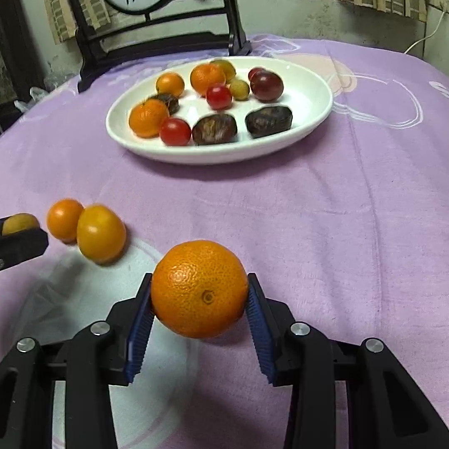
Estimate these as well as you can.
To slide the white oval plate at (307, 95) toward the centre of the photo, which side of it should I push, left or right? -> right
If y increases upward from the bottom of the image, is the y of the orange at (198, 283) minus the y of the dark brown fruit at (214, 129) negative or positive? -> negative
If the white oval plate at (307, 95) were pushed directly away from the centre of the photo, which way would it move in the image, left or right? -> right
